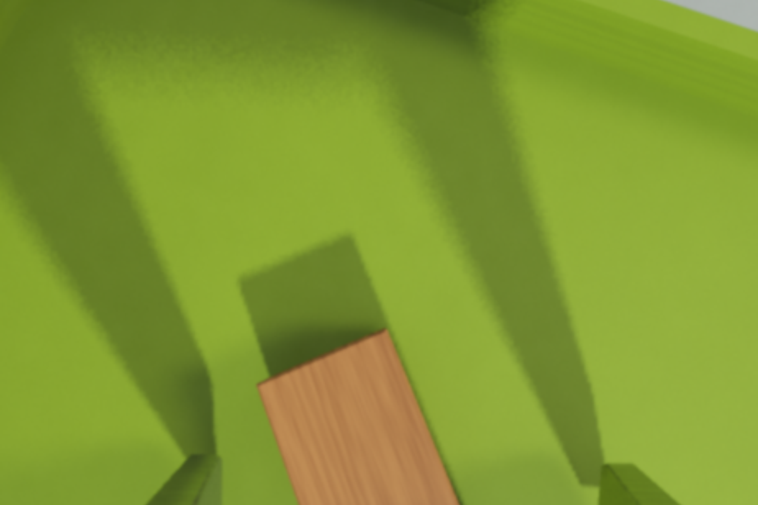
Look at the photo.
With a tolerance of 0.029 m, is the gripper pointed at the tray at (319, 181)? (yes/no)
No.
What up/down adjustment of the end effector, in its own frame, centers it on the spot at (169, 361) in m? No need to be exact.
up 0.02
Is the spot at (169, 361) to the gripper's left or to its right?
left
